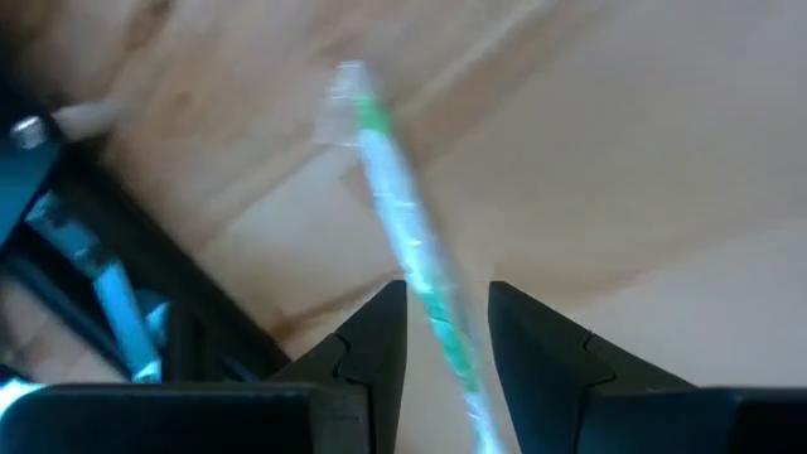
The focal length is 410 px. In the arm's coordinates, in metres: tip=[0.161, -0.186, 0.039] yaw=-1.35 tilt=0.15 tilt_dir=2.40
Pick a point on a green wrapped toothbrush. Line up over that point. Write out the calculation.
Green wrapped toothbrush: pixel (410, 240)
Where the gripper would land: (449, 231)
Gap right in the picture: about -0.014 m
Gap up in the picture: about -0.005 m
Picture right, in the arm's axes = (cos(yaw), sin(yaw)) = (cos(-1.35), sin(-1.35)) = (0.219, -0.976)
Picture up, in the arm's axes = (-sin(yaw), cos(yaw)) = (0.976, 0.219)
Move = gap right * picture right + gap up * picture up = -0.014 * (0.219, -0.976) + (-0.005) * (0.976, 0.219) = (-0.008, 0.013) m
New position = tip + move = (0.161, -0.186) + (-0.008, 0.013) = (0.153, -0.173) m
Distance to move = sqrt((-0.008)^2 + 0.013^2) = 0.015 m
Already lined up (within 0.02 m)? 0.015 < 0.02, so yes
